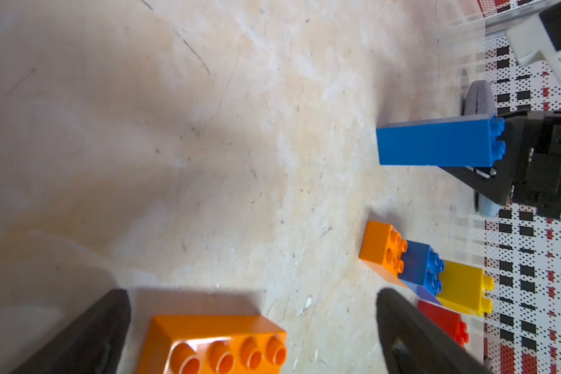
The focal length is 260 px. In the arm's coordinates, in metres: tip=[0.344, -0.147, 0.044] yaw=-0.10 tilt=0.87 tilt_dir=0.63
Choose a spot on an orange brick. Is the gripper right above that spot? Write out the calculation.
Orange brick: pixel (215, 352)
Spot straight below the gripper: (203, 276)
Offset right in the image ≈ -0.007 m (measured in the arm's xy plane; from this camera angle, the point appears right of the landing spot)
Offset up in the image ≈ -0.019 m
Image right, in the arm's axes = (cos(yaw), sin(yaw)) = (cos(-0.10), sin(-0.10)) = (0.995, -0.100)
Image up, in the arm's axes = (-sin(yaw), cos(yaw)) = (0.100, 0.995)
Move = offset right × image right + offset up × image up = -0.007 × (0.995, -0.100) + (-0.019) × (0.100, 0.995) = (-0.009, -0.018) m
Goal = tip + move = (0.344, -0.147) + (-0.009, -0.018) = (0.335, -0.165) m
Distance to move = √((-0.009)² + (-0.018)²) = 0.02012 m
Lined up (within 0.02 m)? 0.02012 ≥ 0.02, so no
